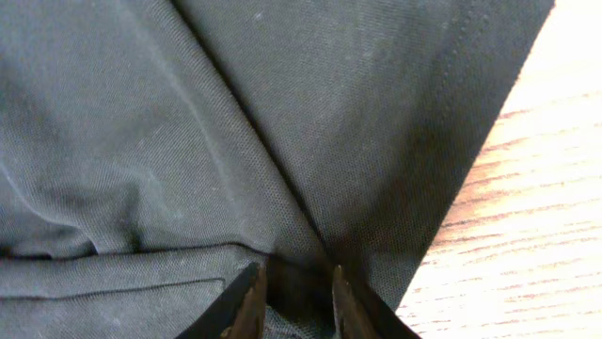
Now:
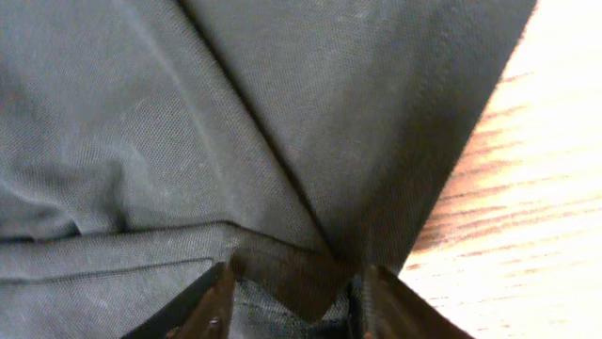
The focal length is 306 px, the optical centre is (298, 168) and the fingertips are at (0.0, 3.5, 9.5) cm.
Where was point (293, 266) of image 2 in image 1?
[303, 289]
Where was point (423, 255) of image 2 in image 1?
[426, 279]
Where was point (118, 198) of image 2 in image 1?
[134, 219]
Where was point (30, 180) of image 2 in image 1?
[52, 201]
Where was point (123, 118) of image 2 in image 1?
[142, 143]
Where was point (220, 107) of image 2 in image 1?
[236, 138]
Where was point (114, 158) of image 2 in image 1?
[130, 181]
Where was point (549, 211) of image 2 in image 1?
[547, 239]
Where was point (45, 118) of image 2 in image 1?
[67, 142]
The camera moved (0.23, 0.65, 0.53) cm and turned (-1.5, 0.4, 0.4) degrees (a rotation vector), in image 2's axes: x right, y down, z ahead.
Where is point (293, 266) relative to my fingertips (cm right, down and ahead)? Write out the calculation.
In image 1: (303, 289)
Lens distortion: small
Without the rotation = (303, 289) rotated by (1.5, -0.4, -0.4) degrees = (302, 280)
Shift in y = 280 − 266 = 14 px
Pixels from centre = 280 − 168 = 112 px
Depth = (focal length × move down − pixels from centre × move ahead) / shift = (306 × 0.65 − 112 × 0.53) / 14 = (198.9 − 59.36) / 14 = 139.54 / 14 = 10.0 cm
Right of the camera = (x − centre x) × depth / focal length = (293 − 298) × 10.0 / 306 = -0.2 cm
Down from the camera = (y − centre y) × depth / focal length = (266 − 168) × 10.0 / 306 = 3.2 cm
Offset = (right, down, depth) − fingertips = (-0.2, 3.2, 10.0) − (0.0, 3.5, 9.5) = (-0.2, -0.3, 0.5) cm
Between the fingers? maybe
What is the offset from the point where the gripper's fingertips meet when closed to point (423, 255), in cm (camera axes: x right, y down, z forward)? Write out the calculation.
In image 1: (426, 279)
Lens distortion: small
Without the rotation = (426, 279) rotated by (1.5, -0.4, -0.4) degrees = (423, 269)
Shift in y = 269 − 255 = 14 px
Pixels from centre = 269 − 168 = 101 px
Depth = (focal length × move down − pixels from centre × move ahead) / shift = (306 × 0.65 − 101 × 0.53) / 14 = (198.9 − 53.53) / 14 = 145.37 / 14 = 10.4 cm
Right of the camera = (x − centre x) × depth / focal length = (423 − 298) × 10.4 / 306 = 4.2 cm
Down from the camera = (y − centre y) × depth / focal length = (255 − 168) × 10.4 / 306 = 3.0 cm
Offset = (right, down, depth) − fingertips = (4.2, 3.0, 10.4) − (0.0, 3.5, 9.5) = (4.2, -0.5, 0.9) cm
Between the fingers? maybe
